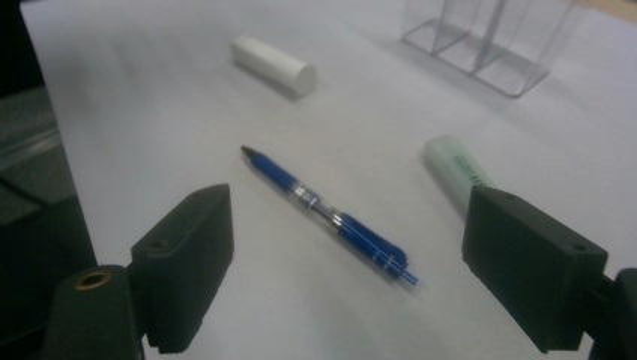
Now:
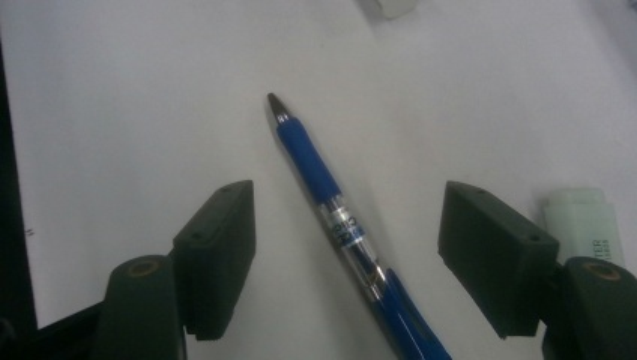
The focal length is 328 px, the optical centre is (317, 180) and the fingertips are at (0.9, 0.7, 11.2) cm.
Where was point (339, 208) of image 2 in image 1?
[297, 188]
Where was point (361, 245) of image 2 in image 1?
[316, 204]
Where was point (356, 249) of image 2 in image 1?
[315, 208]
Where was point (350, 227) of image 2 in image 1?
[306, 195]
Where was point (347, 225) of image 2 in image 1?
[304, 195]
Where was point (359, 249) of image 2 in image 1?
[316, 207]
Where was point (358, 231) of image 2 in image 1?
[312, 196]
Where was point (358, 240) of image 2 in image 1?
[313, 201]
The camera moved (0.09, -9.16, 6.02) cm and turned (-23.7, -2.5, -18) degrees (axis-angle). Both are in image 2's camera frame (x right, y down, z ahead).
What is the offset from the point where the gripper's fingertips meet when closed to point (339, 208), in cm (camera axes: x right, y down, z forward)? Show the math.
Match in image 1: (297, 188)
Lens distortion: small
Without the rotation = (297, 188) rotated by (23.7, 2.5, 18) degrees = (331, 43)
Parallax in y = 43 − 208 = -165 px
Pixels from centre = 43 − 180 = -137 px
Depth = (focal length × move down − pixels from centre × move ahead) ÷ parallax = (328 × (-9.16) − (-137) × 6.02) ÷ (-165) = (-3004.48 − (-824.74)) ÷ (-165) = -2179.74 ÷ (-165) = 13.2 cm
Right of the camera = (x − centre x) × depth ÷ focal length = (339 − 317) × 13.2 ÷ 328 = 0.9 cm
Down from the camera = (y − centre y) × depth ÷ focal length = (208 − 180) × 13.2 ÷ 328 = 1.1 cm
From the fingertips = (right, down, depth) − fingertips = (0.9, 1.1, 13.2) − (0.9, 0.7, 11.2) = (0.0, 0.4, 2.0) cm
Between the fingers? no
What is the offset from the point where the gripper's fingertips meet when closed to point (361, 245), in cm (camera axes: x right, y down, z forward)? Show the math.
Match in image 1: (316, 204)
Lens distortion: small
Without the rotation = (316, 204) rotated by (23.7, 2.5, 18) degrees = (345, 67)
Parallax in y = 67 − 245 = -178 px
Pixels from centre = 67 − 180 = -113 px
Depth = (focal length × move down − pixels from centre × move ahead) ÷ parallax = (328 × (-9.16) − (-113) × 6.02) ÷ (-178) = (-3004.48 − (-680.26)) ÷ (-178) = -2324.22 ÷ (-178) = 13.1 cm
Right of the camera = (x − centre x) × depth ÷ focal length = (361 − 317) × 13.1 ÷ 328 = 1.8 cm
Down from the camera = (y − centre y) × depth ÷ focal length = (245 − 180) × 13.1 ÷ 328 = 2.6 cm
From the fingertips = (right, down, depth) − fingertips = (1.8, 2.6, 13.1) − (0.9, 0.7, 11.2) = (0.9, 1.9, 1.9) cm
Between the fingers? no
